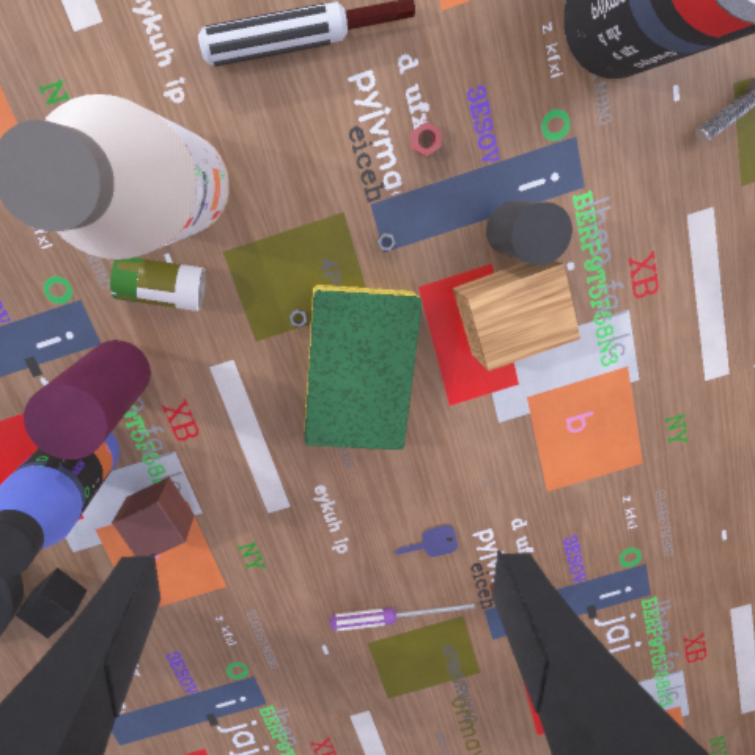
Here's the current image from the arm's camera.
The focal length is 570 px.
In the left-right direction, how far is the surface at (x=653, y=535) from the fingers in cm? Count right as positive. +24.4
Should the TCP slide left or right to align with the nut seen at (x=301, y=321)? left
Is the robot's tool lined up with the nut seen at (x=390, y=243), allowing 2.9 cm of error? no
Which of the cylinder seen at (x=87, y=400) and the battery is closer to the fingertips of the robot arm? cylinder
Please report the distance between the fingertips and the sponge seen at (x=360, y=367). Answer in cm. 22.3
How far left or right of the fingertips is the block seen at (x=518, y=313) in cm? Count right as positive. +11.2
